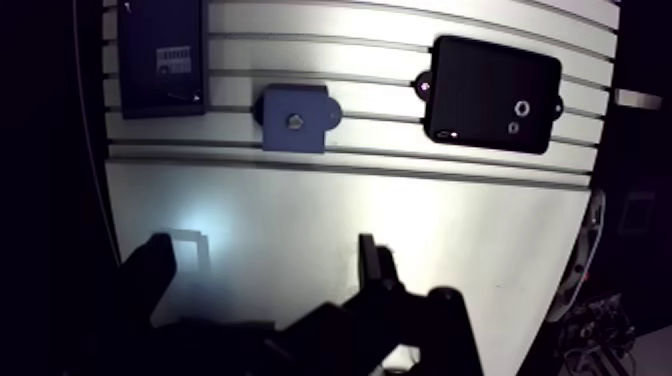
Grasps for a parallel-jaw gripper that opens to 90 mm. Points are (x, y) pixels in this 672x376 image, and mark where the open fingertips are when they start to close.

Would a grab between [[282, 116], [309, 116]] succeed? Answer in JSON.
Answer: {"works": false, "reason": "too_narrow"}

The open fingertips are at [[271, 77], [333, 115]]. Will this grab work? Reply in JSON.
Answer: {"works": true}

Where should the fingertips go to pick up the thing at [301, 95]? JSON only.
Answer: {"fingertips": [[260, 116], [332, 120]]}

